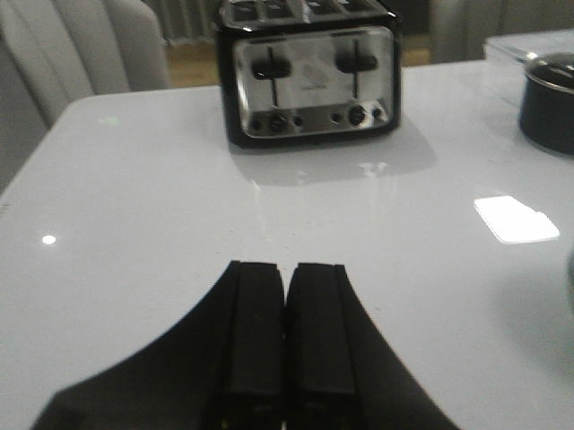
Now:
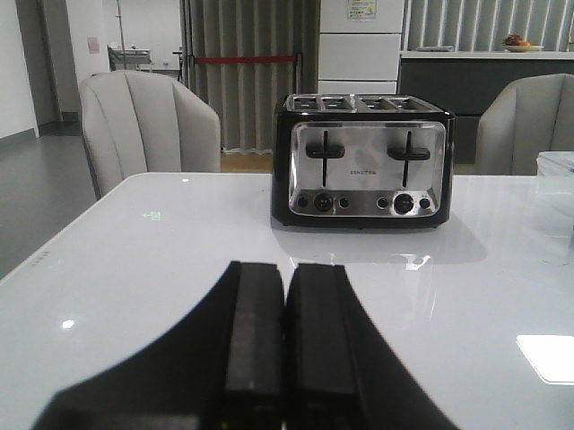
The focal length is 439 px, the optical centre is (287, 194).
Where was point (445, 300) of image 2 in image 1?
[396, 212]
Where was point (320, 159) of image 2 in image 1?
[268, 80]
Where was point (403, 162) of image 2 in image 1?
[351, 74]
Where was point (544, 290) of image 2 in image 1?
[486, 190]
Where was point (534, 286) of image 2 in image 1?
[476, 187]
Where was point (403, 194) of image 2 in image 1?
[355, 107]
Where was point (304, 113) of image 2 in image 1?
[244, 28]
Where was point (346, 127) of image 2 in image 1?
[290, 41]
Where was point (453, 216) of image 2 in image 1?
[405, 117]
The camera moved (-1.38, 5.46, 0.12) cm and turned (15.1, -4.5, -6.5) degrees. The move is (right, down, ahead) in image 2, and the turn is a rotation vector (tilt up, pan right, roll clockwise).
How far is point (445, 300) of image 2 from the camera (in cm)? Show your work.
Same point in image 1: (396, 212)
Lens distortion: small
Without the rotation = (396, 212) rotated by (-15.1, 4.5, 6.5) degrees = (430, 349)
Shift in y = 349 − 300 = 49 px
Pixels from centre = 349 − 194 = 155 px
Depth = (focal length × move down − pixels from centre × move ahead) / shift = (439 × 5.46 − 155 × 0.12) / 49 = (2396.94 − 18.6) / 49 = 2378.34 / 49 = 48.5 cm
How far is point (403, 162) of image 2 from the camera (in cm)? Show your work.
Same point in image 1: (351, 74)
Lens distortion: small
Without the rotation = (351, 74) rotated by (-15.1, 4.5, 6.5) degrees = (391, 201)
Shift in y = 201 − 162 = 39 px
Pixels from centre = 201 − 194 = 7 px
Depth = (focal length × move down − pixels from centre × move ahead) / shift = (439 × 5.46 − 7 × 0.12) / 39 = (2396.94 − 0.84) / 39 = 2396.1 / 39 = 61.4 cm
